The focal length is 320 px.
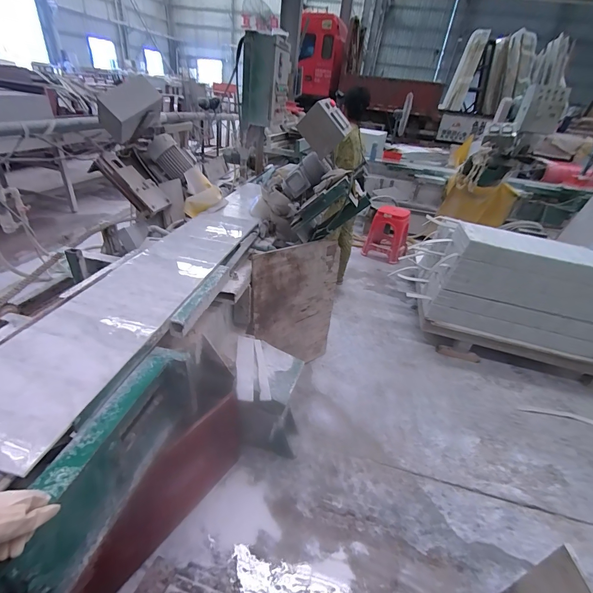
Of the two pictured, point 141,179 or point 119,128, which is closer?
point 119,128

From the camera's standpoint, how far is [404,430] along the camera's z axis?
4.889 feet

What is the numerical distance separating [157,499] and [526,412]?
1783 mm

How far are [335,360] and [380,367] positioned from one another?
0.25 meters

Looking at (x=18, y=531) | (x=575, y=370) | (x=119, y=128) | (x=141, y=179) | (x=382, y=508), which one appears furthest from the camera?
(x=575, y=370)

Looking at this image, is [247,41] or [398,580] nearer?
[398,580]

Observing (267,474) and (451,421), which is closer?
(267,474)

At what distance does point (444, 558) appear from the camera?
1.11m

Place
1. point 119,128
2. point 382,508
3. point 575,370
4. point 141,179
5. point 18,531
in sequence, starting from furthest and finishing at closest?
1. point 575,370
2. point 141,179
3. point 119,128
4. point 382,508
5. point 18,531

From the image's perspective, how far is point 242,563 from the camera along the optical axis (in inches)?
41.33

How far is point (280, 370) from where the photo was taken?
130.5 cm

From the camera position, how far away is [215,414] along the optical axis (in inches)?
42.55

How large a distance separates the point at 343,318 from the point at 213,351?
1.21m

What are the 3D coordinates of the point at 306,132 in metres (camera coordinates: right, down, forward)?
(0.039, -0.646, 1.245)

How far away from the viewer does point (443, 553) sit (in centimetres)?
112.1

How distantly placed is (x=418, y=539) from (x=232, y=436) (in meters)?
0.77

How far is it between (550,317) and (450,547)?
4.189ft

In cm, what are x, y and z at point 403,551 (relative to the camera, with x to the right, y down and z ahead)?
(37.5, 89.3, 111.3)

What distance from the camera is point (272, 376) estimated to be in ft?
4.17

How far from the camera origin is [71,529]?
58.7 centimetres

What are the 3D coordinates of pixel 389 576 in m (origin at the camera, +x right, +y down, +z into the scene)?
(0.307, 0.927, 1.051)

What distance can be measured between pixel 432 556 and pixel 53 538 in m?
1.17

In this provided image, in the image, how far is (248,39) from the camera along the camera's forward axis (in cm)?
187.6
